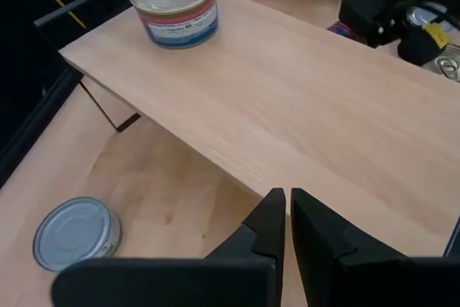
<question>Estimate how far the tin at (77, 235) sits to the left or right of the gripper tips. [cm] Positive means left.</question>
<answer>+22.0</answer>
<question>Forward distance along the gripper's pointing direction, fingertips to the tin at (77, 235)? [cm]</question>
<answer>16.8</answer>
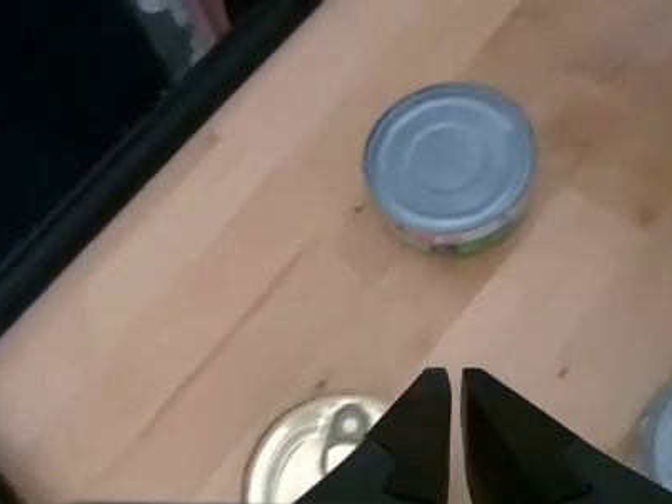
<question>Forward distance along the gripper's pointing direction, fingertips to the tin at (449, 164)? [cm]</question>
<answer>18.3</answer>
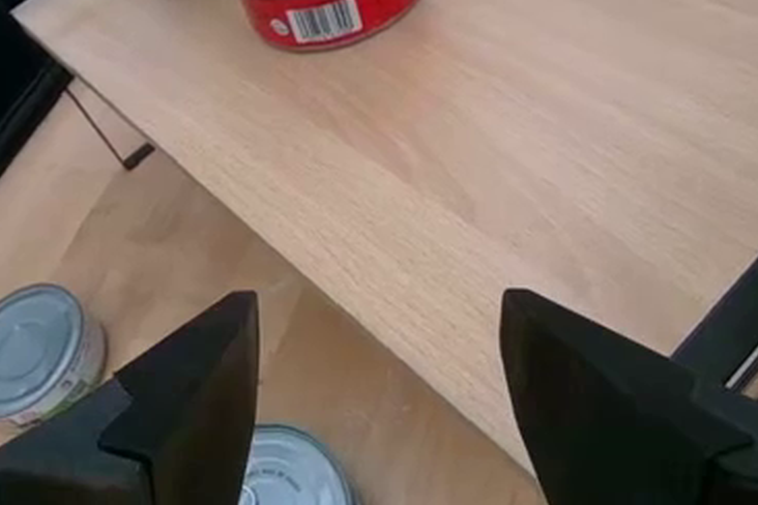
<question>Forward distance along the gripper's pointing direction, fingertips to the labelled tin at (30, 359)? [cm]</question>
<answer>24.5</answer>
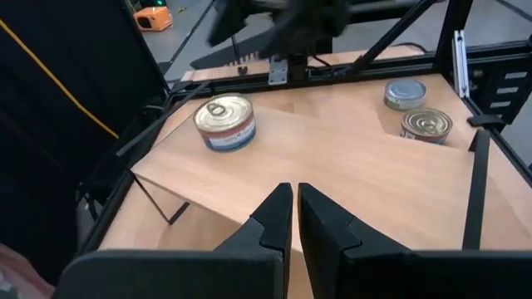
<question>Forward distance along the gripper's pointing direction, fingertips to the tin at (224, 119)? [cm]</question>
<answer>26.0</answer>
